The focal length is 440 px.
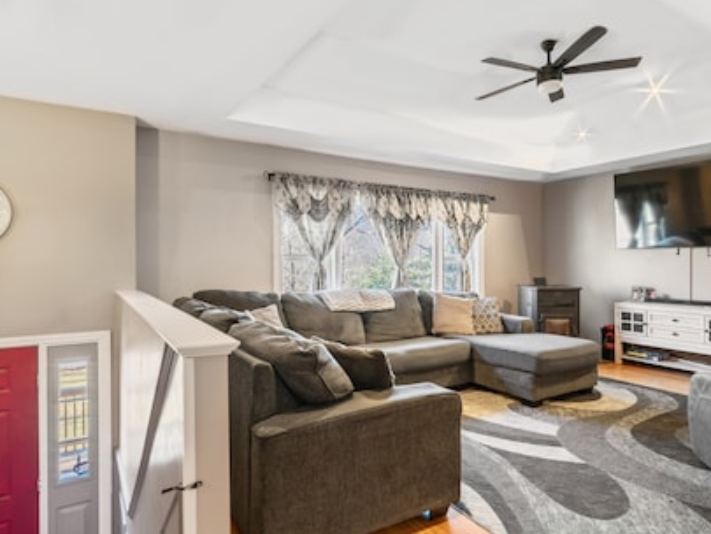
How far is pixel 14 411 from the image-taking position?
2.83 meters

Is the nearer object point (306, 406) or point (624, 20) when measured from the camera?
point (306, 406)

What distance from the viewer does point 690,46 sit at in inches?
118

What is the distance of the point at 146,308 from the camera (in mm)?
2146

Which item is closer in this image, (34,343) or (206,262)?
(34,343)

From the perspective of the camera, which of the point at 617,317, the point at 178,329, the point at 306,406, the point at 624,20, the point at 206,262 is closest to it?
the point at 178,329

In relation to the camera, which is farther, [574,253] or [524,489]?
[574,253]

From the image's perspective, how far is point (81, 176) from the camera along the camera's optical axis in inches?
120

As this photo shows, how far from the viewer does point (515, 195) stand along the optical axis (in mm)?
6368

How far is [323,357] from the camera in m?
2.13

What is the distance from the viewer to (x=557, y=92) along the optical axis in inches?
117

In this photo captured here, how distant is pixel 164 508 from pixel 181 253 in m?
2.76

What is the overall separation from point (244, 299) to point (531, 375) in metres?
2.59

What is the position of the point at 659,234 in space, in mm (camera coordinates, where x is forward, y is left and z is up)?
(5135, -3545, 386)

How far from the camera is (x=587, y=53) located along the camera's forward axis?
301 centimetres

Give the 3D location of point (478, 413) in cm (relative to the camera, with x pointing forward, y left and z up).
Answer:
(376, -104, -123)

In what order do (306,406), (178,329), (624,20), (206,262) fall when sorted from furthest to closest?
1. (206,262)
2. (624,20)
3. (306,406)
4. (178,329)

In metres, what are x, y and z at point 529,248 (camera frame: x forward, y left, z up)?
(6.52, -2.58, 0.28)

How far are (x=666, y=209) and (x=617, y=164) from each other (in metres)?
0.78

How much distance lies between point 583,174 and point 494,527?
5.12 meters

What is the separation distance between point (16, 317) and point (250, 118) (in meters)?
2.26

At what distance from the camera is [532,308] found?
558 centimetres

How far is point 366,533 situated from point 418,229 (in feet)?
12.2
